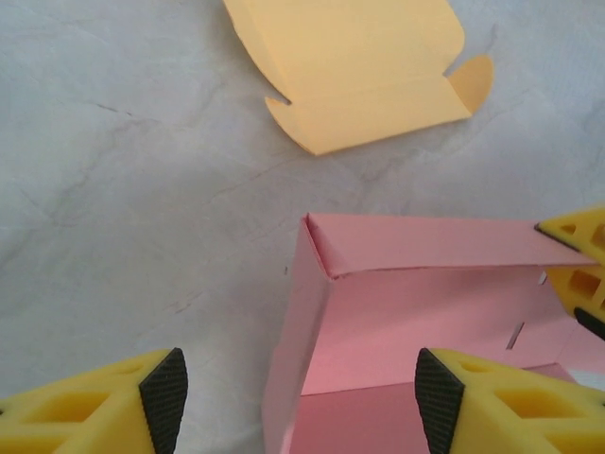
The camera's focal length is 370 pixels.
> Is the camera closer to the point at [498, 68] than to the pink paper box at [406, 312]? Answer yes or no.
no
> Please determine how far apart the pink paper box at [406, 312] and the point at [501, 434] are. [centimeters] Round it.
13 cm
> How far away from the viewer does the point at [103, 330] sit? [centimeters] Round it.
17 cm
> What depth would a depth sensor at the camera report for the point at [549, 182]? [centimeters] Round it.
30 cm
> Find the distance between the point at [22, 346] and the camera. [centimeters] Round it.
15 cm
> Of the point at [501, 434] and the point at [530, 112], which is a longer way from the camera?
the point at [530, 112]
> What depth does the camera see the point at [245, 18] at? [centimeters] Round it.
24 cm
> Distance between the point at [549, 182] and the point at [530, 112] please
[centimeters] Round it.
7 cm
